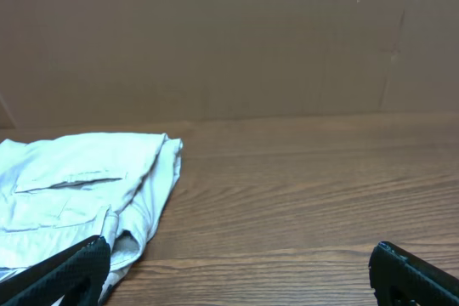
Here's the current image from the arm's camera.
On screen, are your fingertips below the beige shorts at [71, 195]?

yes

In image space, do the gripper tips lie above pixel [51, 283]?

yes

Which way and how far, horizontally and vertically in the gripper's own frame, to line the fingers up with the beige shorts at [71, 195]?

20.2 cm left and 11.5 cm down

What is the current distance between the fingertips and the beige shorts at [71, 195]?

30.6 cm

